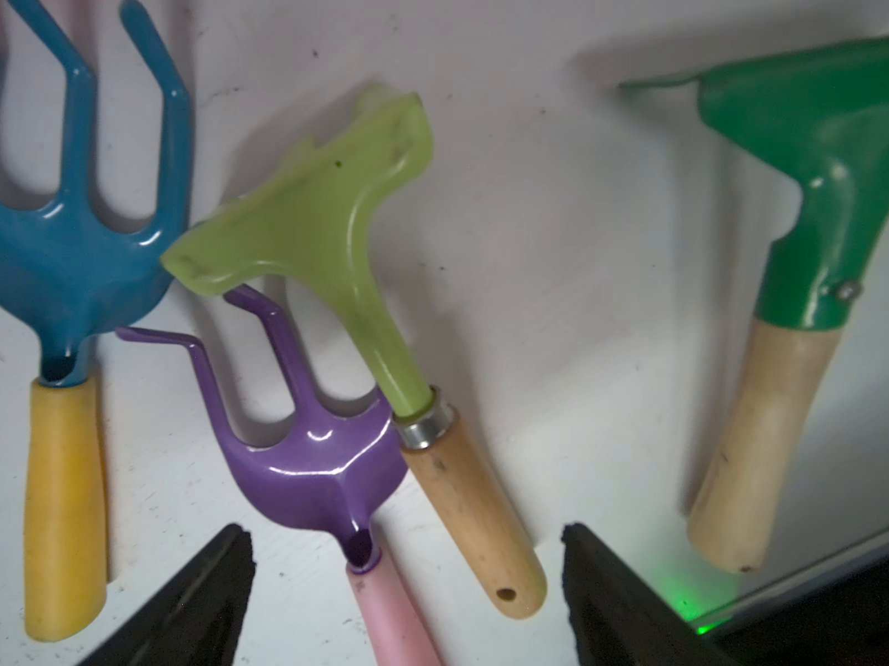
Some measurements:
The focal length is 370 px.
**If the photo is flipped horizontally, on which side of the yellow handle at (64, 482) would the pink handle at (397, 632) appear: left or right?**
left

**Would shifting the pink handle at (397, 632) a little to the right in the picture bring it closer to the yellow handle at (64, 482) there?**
no

